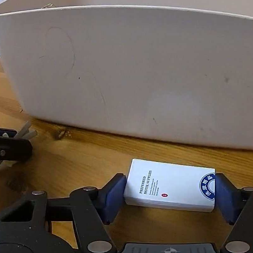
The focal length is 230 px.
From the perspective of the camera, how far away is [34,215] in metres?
0.076

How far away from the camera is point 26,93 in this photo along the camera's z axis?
19.1 centimetres

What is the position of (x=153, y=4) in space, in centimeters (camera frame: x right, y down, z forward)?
(3.0, -16.1, 28.1)

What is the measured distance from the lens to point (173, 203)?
0.130 meters

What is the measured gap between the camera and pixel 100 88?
15.8 centimetres

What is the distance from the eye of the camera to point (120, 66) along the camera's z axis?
138mm

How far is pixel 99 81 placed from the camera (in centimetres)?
15.3

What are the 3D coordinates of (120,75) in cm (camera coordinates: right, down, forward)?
(-0.4, -3.1, 14.3)

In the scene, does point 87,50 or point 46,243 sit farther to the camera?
point 87,50

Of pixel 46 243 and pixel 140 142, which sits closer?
pixel 46 243

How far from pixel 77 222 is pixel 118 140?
129 mm

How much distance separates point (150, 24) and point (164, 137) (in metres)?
0.094

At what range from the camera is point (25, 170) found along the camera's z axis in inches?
7.36

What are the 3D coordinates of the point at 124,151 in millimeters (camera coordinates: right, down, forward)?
(-2, 20, 191)

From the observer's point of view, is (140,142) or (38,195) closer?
(38,195)

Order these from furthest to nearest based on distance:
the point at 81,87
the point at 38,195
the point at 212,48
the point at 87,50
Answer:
1. the point at 81,87
2. the point at 87,50
3. the point at 212,48
4. the point at 38,195

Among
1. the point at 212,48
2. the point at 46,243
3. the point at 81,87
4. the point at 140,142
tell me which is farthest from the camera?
the point at 140,142

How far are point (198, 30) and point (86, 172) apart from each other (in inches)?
5.16

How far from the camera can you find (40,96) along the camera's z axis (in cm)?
18.8

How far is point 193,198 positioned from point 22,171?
14.1cm

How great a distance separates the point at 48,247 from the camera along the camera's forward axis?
0.058m

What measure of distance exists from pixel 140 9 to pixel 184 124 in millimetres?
87

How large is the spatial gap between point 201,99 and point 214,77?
1.9cm
